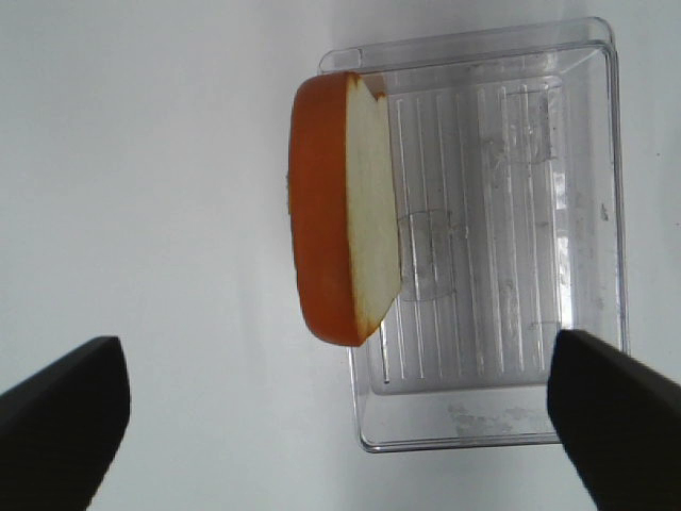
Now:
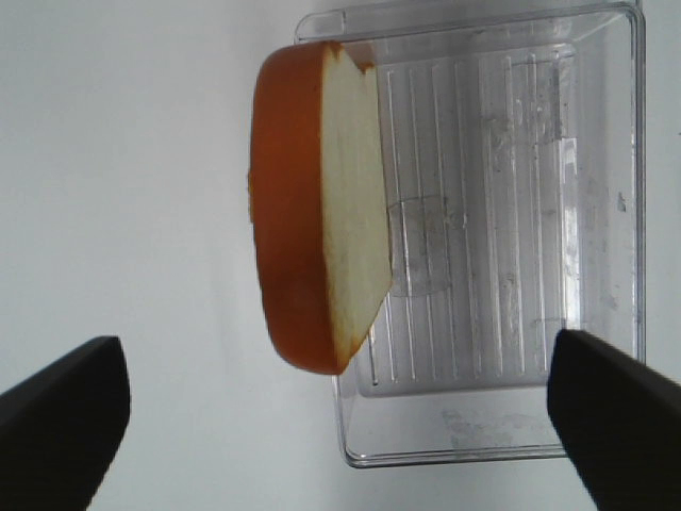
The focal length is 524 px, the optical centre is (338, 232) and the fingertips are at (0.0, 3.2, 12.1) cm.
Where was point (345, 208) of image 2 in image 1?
[363, 209]
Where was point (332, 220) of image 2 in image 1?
[354, 214]
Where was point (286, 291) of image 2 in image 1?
[317, 269]
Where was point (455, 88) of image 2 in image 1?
[457, 115]
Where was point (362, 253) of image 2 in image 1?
[376, 251]
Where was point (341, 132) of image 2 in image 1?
[360, 149]
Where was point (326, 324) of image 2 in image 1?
[349, 297]
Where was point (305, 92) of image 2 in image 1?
[333, 112]
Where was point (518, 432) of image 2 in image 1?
[518, 423]
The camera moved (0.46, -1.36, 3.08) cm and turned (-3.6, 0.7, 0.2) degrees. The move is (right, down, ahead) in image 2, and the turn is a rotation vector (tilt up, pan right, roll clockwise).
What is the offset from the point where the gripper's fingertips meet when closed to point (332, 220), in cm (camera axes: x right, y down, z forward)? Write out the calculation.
Same point in image 1: (354, 214)
Lens distortion: small
Corrected for the turn = (354, 214) rotated by (3.6, -0.7, -0.2) degrees = (348, 181)
Parallax in y = 181 - 220 = -39 px
Pixels from centre = 181 - 232 = -51 px
Depth = (focal length * move down - pixels from centre * move ahead) / parallax = (524 * (-1.36) - (-51) * 3.08) / (-39) = (-712.64 - (-157.08)) / (-39) = -555.56 / (-39) = 14.2 cm
Right of the camera = (x - centre x) * depth / focal length = (332 - 338) * 14.2 / 524 = -0.2 cm
Down from the camera = (y - centre y) * depth / focal length = (220 - 232) * 14.2 / 524 = -0.3 cm
Offset = (right, down, depth) - fingertips = (-0.2, -0.3, 14.2) - (0.0, 3.2, 12.1) = (-0.2, -3.5, 2.1) cm
Between the fingers? no
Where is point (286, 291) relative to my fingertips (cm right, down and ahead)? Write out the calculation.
Same point in image 1: (317, 269)
Lens distortion: small
Corrected for the turn = (317, 269) rotated by (3.6, -0.7, -0.2) degrees = (311, 236)
Parallax in y = 236 - 291 = -55 px
Pixels from centre = 236 - 232 = 4 px
Depth = (focal length * move down - pixels from centre * move ahead) / parallax = (524 * (-1.36) - 4 * 3.08) / (-55) = (-712.64 - 12.32) / (-55) = -724.96 / (-55) = 13.2 cm
Right of the camera = (x - centre x) * depth / focal length = (286 - 338) * 13.2 / 524 = -1.3 cm
Down from the camera = (y - centre y) * depth / focal length = (291 - 232) * 13.2 / 524 = 1.5 cm
Offset = (right, down, depth) - fingertips = (-1.3, 1.5, 13.2) - (0.0, 3.2, 12.1) = (-1.3, -1.7, 1.1) cm
Between the fingers? no
